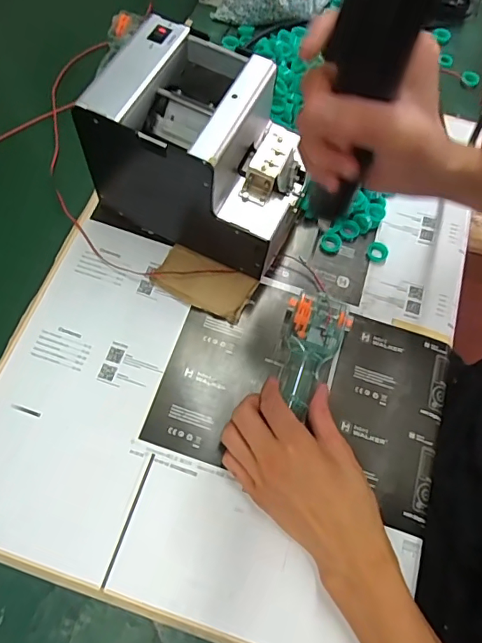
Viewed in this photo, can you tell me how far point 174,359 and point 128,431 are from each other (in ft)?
0.247

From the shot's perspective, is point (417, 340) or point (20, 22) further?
point (20, 22)

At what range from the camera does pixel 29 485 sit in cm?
40.9

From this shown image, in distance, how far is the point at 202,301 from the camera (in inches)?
18.86

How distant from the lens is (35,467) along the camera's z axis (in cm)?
41.5

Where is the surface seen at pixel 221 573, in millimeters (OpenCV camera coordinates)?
(-15, 199, 399)

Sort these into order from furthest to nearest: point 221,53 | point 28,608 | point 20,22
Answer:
1. point 20,22
2. point 221,53
3. point 28,608

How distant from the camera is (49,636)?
1.209 ft

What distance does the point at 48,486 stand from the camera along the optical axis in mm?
411

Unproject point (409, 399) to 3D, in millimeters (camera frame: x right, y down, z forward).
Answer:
(157, 72, 465)

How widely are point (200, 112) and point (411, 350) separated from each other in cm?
29.4

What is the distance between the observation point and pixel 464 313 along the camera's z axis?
0.891 metres

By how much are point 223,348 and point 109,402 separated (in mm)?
114

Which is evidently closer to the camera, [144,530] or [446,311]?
[144,530]

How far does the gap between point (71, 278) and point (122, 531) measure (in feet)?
0.770

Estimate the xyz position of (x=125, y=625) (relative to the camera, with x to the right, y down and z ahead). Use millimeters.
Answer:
(-87, 228, 379)

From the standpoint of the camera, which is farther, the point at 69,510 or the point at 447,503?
the point at 447,503

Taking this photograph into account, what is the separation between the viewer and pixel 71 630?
1.216 ft

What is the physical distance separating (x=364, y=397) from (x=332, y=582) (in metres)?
0.160

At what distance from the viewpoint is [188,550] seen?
15.86 inches

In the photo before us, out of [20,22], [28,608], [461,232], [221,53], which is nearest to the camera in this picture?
[28,608]

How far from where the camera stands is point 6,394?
43.2 cm

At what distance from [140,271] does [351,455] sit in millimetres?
263
